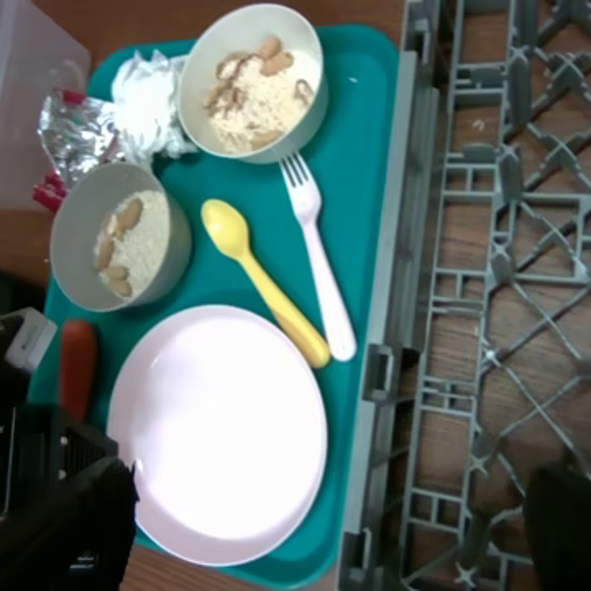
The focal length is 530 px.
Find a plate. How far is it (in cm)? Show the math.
Pixel: (219, 416)
Endpoints: (181, 313), (260, 555)
Size in the image = sqrt((260 - 181)^2 + (555 - 313)^2) = 255 px
True size: about 18.3 cm
Depth = focal length * true size / size in the image = 530 * 18.3 / 255 = 38.0 cm
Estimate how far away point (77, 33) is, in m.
0.523
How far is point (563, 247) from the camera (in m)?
0.322
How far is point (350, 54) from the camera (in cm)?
40.5
